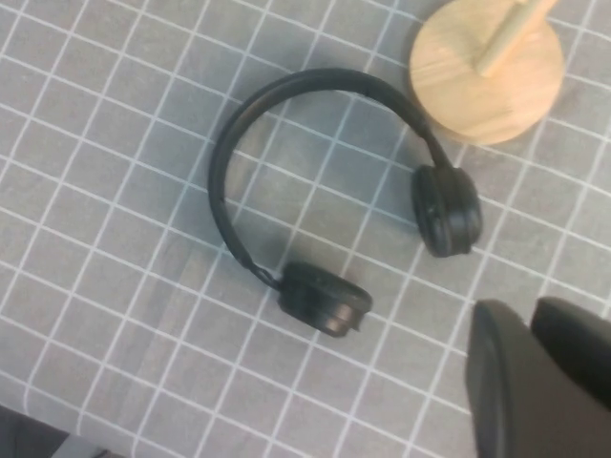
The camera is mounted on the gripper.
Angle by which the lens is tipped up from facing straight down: 7°
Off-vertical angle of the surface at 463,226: 66°
